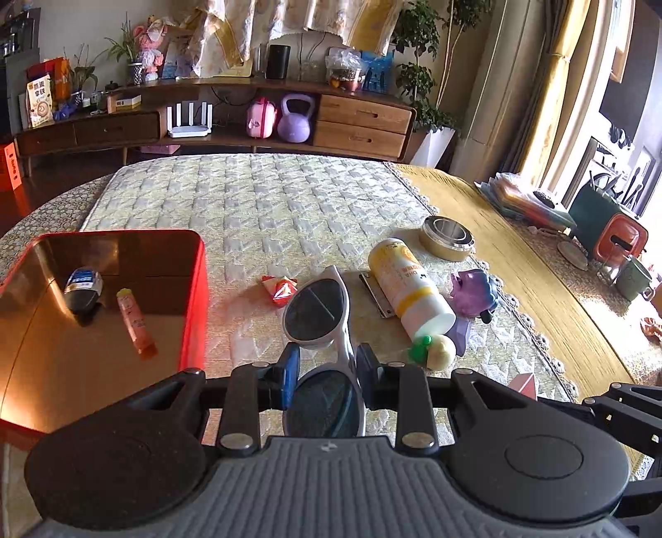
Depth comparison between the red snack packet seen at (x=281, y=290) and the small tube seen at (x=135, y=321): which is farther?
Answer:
red snack packet
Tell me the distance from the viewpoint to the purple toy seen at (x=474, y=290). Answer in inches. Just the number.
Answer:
11
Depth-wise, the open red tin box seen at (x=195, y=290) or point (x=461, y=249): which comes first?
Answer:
open red tin box seen at (x=195, y=290)
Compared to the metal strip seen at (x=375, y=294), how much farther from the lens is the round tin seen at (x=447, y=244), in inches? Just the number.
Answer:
3
